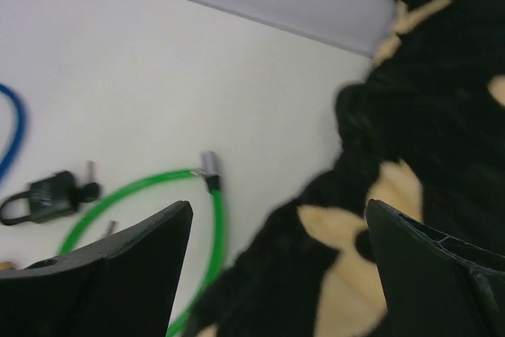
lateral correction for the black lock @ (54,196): Left.
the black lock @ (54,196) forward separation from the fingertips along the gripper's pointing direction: 12 centimetres.
